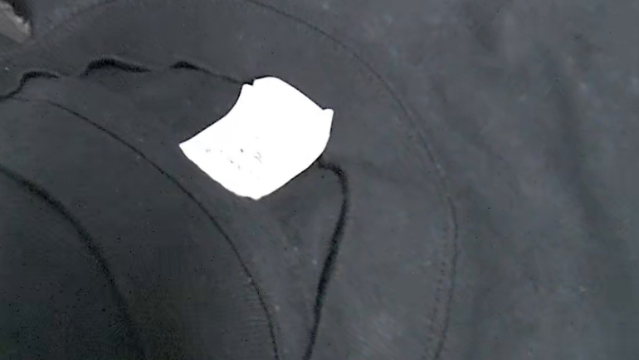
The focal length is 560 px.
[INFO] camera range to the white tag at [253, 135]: 15.8 centimeters
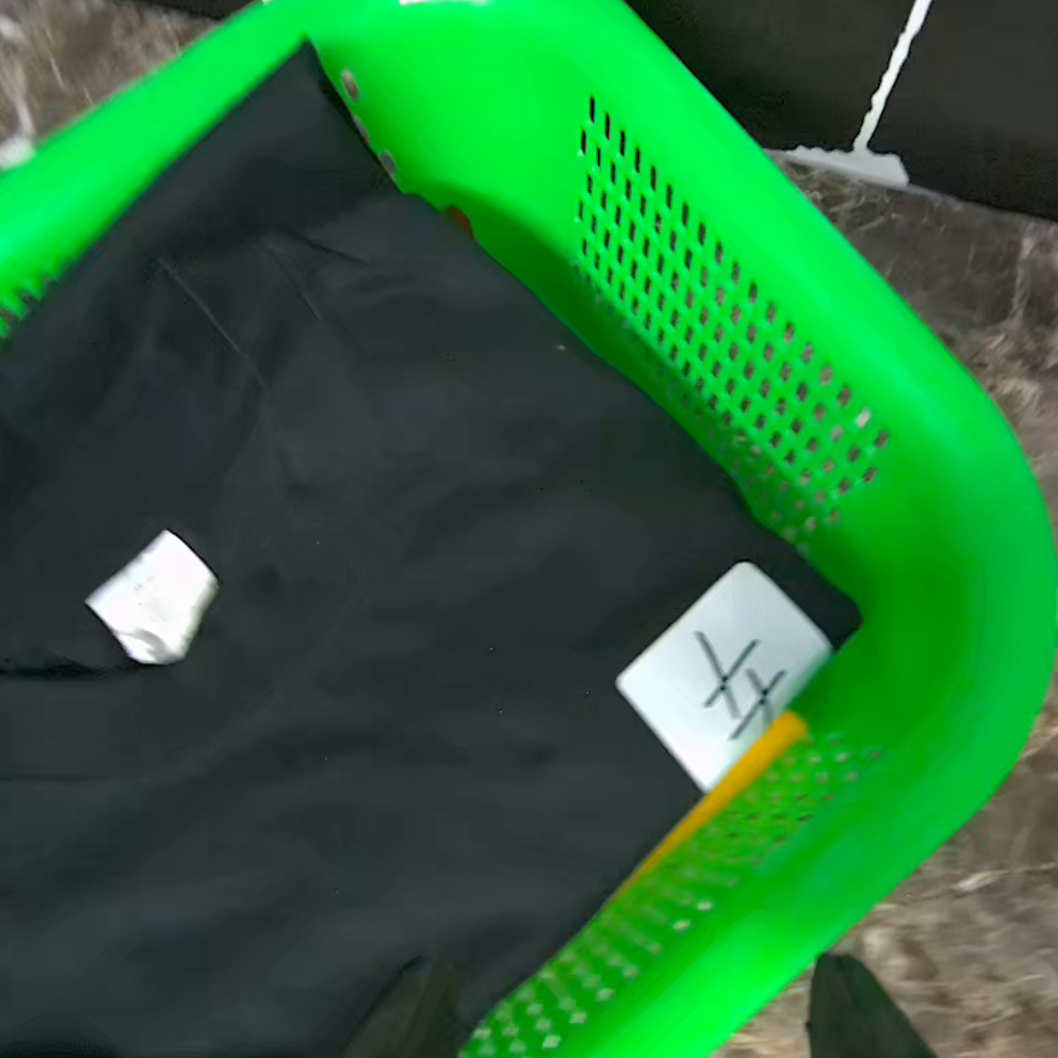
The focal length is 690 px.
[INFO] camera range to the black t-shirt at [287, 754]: 18.6 centimeters
